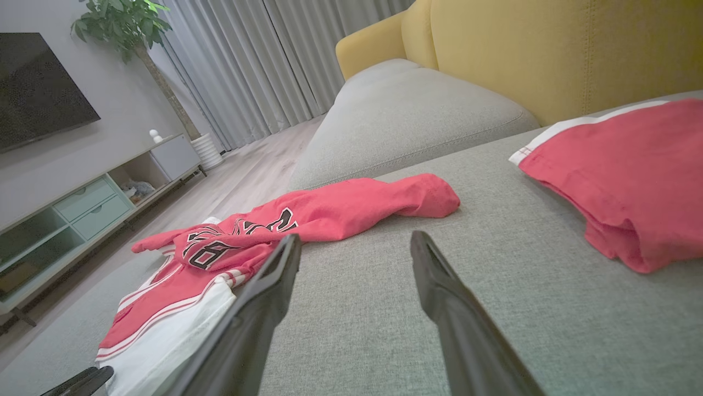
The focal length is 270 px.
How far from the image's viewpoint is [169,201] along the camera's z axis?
251.7 centimetres

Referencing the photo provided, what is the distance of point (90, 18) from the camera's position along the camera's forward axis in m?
2.23

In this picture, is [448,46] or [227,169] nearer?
[448,46]

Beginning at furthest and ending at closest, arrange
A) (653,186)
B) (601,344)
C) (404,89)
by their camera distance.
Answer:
(404,89), (653,186), (601,344)

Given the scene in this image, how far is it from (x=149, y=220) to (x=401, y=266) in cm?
267.7

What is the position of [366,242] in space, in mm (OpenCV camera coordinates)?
(13, 20, 251)

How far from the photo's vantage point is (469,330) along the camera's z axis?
6.8 centimetres

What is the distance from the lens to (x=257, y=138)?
3.73 meters

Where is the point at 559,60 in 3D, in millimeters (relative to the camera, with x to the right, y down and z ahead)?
(346, -266, 434)

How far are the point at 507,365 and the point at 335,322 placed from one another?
14.4 cm

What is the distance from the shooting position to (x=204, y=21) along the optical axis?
3.02 metres

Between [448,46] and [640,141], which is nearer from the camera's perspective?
[640,141]

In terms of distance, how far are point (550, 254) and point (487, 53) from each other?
0.73m

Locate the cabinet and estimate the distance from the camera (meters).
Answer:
[83, 203], 1.725 meters

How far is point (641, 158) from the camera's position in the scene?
168 mm

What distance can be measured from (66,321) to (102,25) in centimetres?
324.3

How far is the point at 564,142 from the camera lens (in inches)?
8.43

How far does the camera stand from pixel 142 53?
259.0cm
